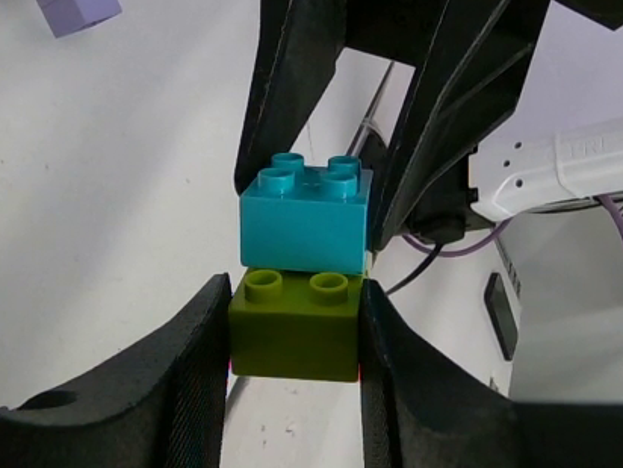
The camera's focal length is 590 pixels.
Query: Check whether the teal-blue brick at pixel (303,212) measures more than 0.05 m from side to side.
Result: No
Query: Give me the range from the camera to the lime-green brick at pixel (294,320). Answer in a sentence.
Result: The z-distance from the camera to the lime-green brick at pixel (294,320) is 0.134 m.
